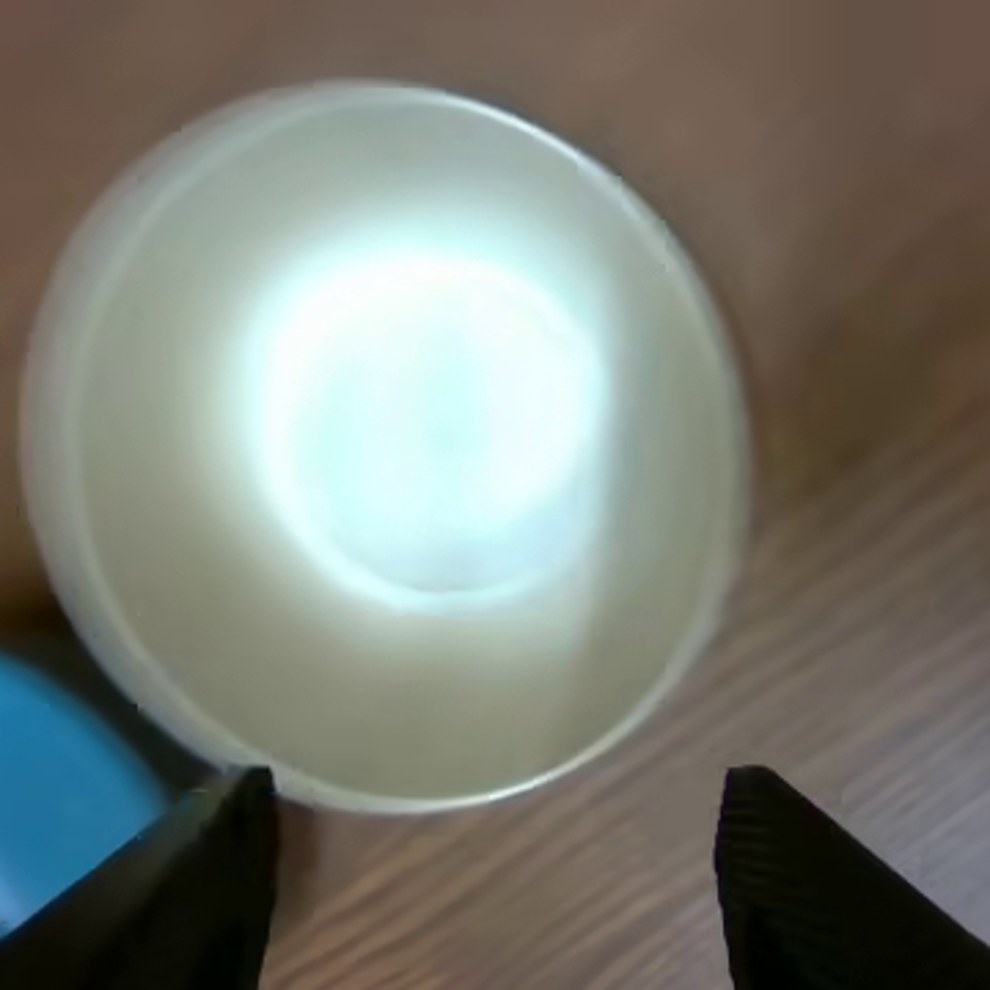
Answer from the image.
Operator: Is the white bowl seen at (386, 444) positioned to the left or right of the gripper in this frame?
A. right B. left
Robot: B
Operator: Along the gripper's forward direction, how far do the fingertips have left to the white bowl seen at (386, 444)?
A. 18.0 cm B. 28.6 cm C. 45.5 cm
Robot: A
